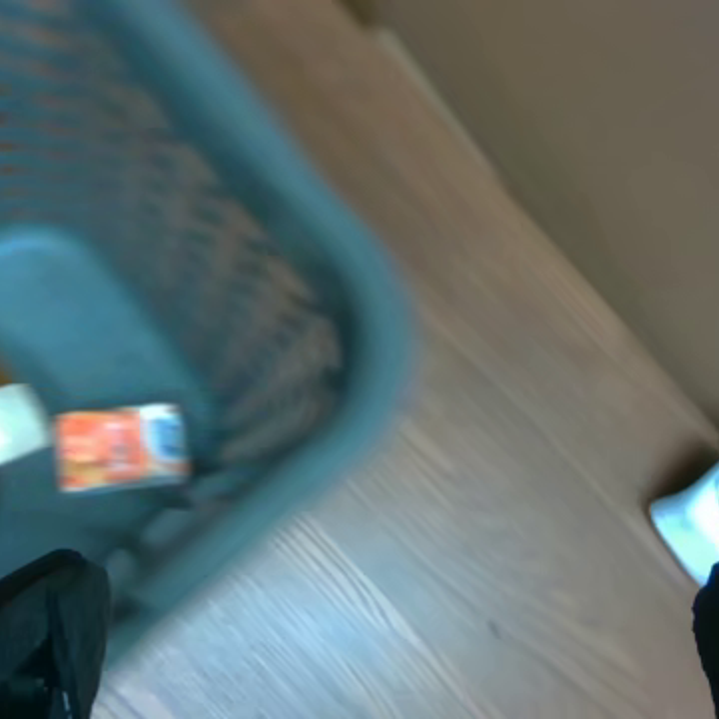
* **width (the orange packet at (122,446)):** 5 cm
